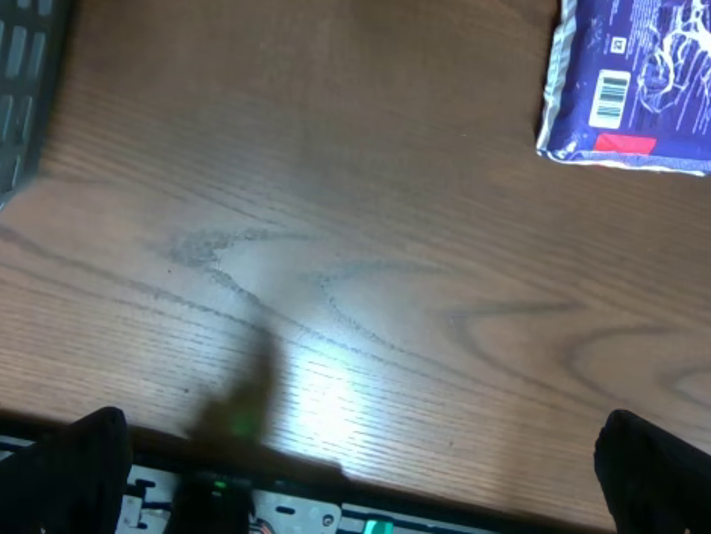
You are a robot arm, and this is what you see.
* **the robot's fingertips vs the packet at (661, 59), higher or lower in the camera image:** Lower
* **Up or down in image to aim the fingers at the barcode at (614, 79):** Up
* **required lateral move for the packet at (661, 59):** Right
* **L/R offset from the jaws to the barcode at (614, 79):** 0.153 m right
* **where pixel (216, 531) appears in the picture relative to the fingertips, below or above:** Below
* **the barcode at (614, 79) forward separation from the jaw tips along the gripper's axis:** 0.240 m
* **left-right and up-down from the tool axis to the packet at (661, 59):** 0.179 m right; 0.054 m up
